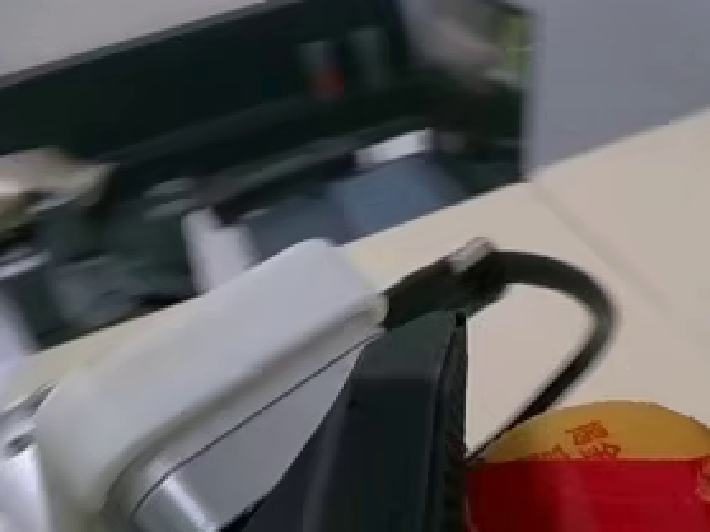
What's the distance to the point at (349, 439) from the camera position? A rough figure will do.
about 73 millimetres
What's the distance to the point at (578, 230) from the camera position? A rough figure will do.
about 660 millimetres
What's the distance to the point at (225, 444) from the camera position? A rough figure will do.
about 139 millimetres
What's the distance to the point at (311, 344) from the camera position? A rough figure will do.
about 148 millimetres
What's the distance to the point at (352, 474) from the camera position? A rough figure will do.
about 69 millimetres
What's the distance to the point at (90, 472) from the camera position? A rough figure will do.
about 137 millimetres
